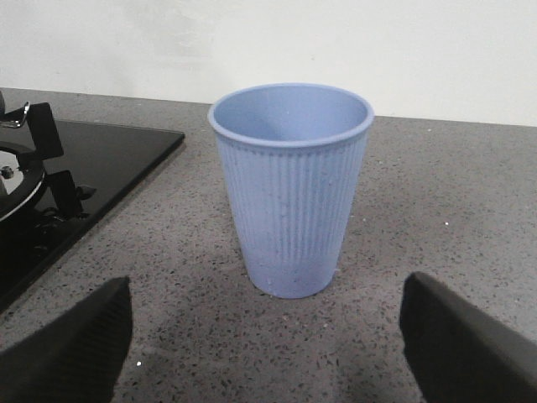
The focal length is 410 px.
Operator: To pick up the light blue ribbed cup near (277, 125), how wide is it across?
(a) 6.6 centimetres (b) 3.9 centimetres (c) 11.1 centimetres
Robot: a
